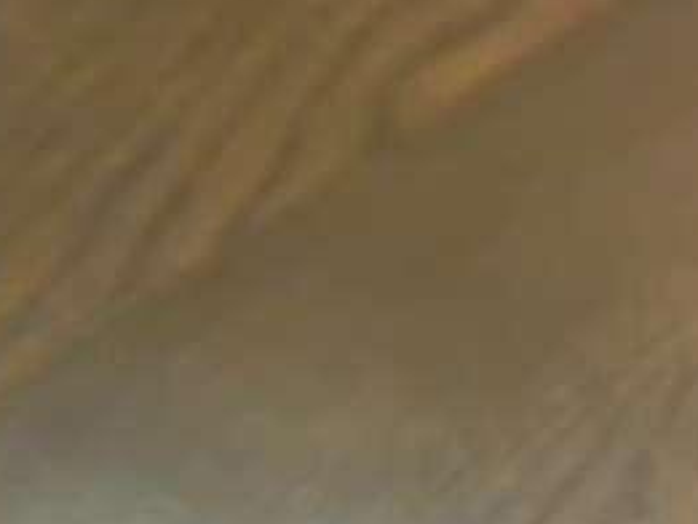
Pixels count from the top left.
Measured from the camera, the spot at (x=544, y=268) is 36.2 centimetres away.
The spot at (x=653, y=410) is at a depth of 37.0 centimetres.
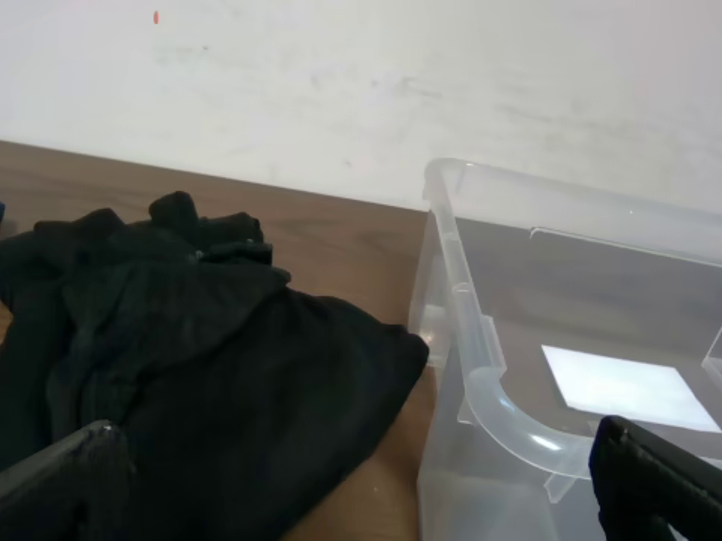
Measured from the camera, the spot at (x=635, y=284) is 42.1 centimetres away.
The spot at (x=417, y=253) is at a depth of 53.3 centimetres.
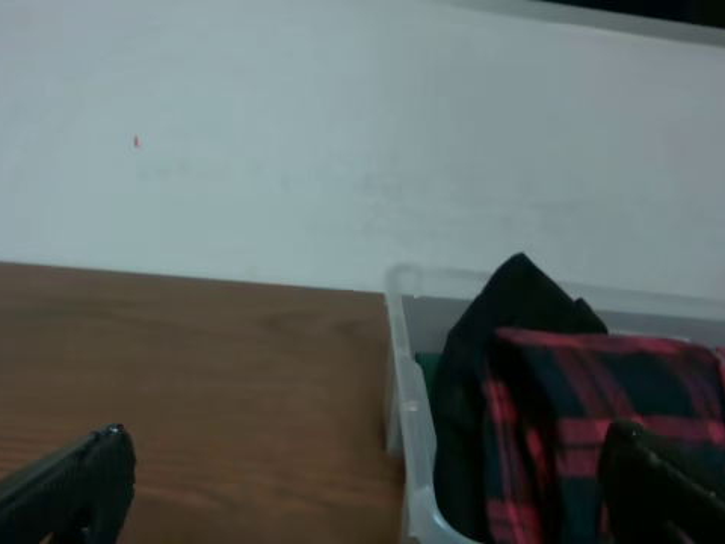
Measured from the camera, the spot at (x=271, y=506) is 34.6 centimetres away.
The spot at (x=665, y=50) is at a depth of 56.7 centimetres.
